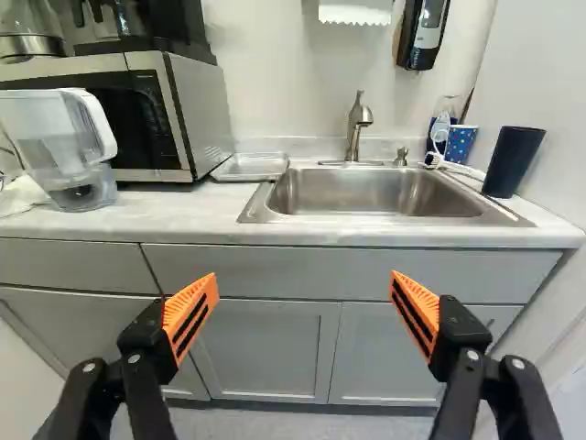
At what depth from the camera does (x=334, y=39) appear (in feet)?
2.51

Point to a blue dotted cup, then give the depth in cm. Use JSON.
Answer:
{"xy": [460, 143], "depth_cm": 75.5}

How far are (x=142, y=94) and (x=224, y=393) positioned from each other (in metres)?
0.98

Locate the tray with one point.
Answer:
[249, 167]

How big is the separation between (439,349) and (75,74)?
0.81 m

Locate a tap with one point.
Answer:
(356, 128)

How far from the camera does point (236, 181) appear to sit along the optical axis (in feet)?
2.27

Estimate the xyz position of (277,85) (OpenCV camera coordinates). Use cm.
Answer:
(-9.2, -55.0, 83.8)

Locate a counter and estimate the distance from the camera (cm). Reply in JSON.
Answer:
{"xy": [211, 206], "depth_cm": 54.2}

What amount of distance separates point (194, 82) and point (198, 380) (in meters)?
0.96

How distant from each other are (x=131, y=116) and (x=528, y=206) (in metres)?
1.00

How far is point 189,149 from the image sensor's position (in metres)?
0.58

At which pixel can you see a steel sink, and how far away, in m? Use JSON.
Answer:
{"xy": [377, 192], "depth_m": 0.865}

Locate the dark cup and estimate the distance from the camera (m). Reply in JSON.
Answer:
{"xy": [513, 162], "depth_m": 0.520}

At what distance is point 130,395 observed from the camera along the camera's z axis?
0.09 meters

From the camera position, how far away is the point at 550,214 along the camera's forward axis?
1.609 feet

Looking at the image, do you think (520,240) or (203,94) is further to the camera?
(203,94)

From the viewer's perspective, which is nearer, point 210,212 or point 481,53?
point 210,212

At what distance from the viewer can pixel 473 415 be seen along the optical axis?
0.265 ft

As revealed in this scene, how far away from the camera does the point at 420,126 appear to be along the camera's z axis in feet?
2.95

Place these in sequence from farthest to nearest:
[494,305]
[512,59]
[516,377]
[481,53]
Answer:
[481,53]
[512,59]
[494,305]
[516,377]

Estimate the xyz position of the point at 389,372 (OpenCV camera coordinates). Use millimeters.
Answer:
(280, 459, 692)

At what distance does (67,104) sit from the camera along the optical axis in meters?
0.41
